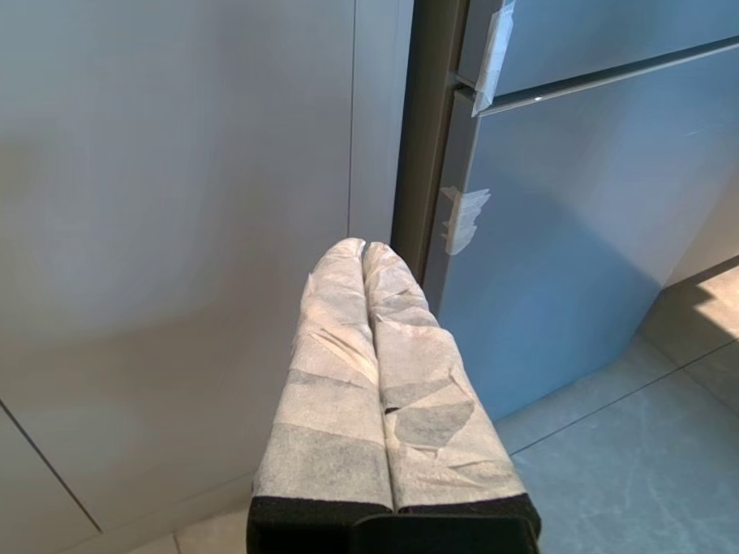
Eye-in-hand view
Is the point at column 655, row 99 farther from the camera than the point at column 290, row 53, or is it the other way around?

the point at column 655, row 99

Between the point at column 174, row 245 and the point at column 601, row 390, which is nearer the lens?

the point at column 174, row 245

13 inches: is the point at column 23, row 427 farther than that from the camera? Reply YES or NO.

YES

